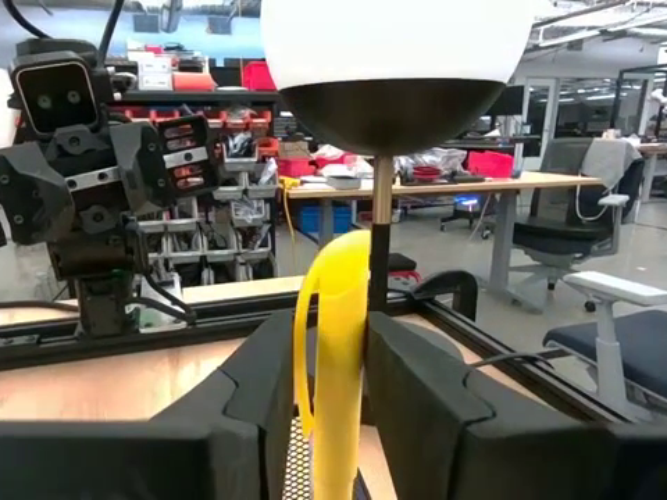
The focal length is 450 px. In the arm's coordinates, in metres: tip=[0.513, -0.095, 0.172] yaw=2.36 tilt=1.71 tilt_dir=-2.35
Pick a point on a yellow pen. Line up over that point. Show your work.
Yellow pen: pixel (332, 340)
Where the gripper would land: (326, 327)
Offset right in the image ≈ 0.001 m
Offset up in the image ≈ -0.001 m
Image right, in the arm's axes = (cos(yaw), sin(yaw)) = (cos(2.36), sin(2.36)) = (-0.710, 0.704)
Image up, in the arm's axes = (-sin(yaw), cos(yaw)) = (-0.704, -0.710)
Move = offset right * image right + offset up * image up = 0.001 * (-0.710, 0.704) + (-0.001) * (-0.704, -0.710) = (0.000, 0.001) m
Target = tip + move = (0.513, -0.095) + (0.000, 0.001) = (0.513, -0.094) m
Distance to move = sqrt(0.000^2 + 0.001^2) = 0.001 m
Lined up to begin with (within 0.02 m)? 0.001 < 0.02, so yes
